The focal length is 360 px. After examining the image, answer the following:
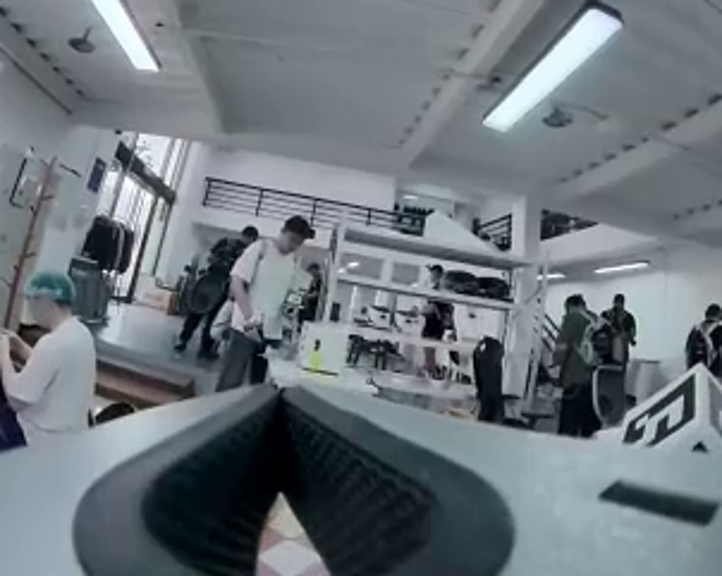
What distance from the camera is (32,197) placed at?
2316 mm

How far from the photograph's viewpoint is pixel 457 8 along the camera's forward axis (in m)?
1.73

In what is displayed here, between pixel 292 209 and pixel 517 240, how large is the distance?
2794 millimetres

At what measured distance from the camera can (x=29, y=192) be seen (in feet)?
7.46

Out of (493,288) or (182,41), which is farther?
(493,288)

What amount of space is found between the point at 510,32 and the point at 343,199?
10.935ft

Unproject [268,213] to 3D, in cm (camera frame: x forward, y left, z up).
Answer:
(460.6, 121.0, 97.4)

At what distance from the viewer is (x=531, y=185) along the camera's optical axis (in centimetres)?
392.7

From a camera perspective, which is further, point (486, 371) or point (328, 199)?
point (328, 199)

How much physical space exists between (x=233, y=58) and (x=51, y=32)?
1.70 metres

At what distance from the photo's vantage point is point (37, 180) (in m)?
2.32

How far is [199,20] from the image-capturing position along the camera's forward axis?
74.33 inches

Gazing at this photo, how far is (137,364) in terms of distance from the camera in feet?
9.93

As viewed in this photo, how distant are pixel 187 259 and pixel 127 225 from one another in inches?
39.20

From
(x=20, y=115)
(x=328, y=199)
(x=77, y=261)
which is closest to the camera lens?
(x=20, y=115)

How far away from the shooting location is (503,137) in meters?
3.20

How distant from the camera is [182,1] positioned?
160.8cm

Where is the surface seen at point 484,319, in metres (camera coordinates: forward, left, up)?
(5.076, -1.690, -0.449)

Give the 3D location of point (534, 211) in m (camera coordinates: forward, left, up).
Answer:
(3.933, -1.959, 0.787)

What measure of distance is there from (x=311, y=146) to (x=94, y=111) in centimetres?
259.4

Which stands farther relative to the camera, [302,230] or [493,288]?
[493,288]

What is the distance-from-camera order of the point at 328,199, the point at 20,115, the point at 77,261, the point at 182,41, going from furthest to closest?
the point at 328,199, the point at 77,261, the point at 20,115, the point at 182,41

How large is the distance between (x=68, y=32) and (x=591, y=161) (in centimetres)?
511.1
